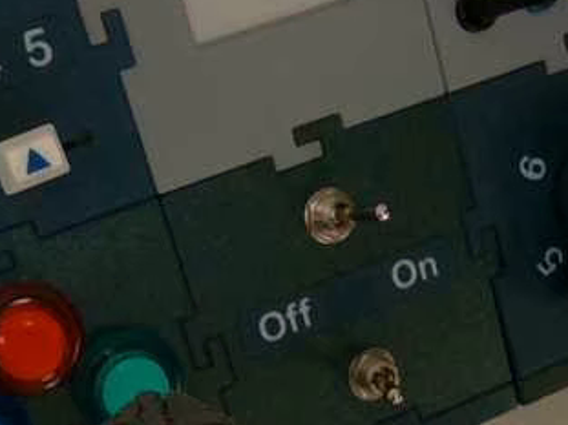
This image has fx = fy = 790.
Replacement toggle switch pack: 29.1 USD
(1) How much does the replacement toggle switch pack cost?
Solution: The replacement toggle switch pack costs 29.1 USD.
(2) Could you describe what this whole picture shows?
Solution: It is a tilted close-up of a panel made of dark and grey sections that look like interlocking puzzle pieces. The panel carries metal toggle switches, round coloured buttons and a pale piece marked with a blue triangle. Some white lettering and numbers are printed on the dark sections.
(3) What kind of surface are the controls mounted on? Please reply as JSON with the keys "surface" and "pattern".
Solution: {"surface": "panel", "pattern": "interlocking puzzle-like sections"}
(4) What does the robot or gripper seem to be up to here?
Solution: It seems to be working with the buttons and switches on a control panel.
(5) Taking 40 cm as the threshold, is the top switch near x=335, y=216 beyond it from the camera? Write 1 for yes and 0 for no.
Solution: 0
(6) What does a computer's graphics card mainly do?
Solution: A graphics card mainly renders the images and video that are shown on the screen.
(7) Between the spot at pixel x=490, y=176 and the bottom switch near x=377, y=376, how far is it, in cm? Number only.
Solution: 7.6
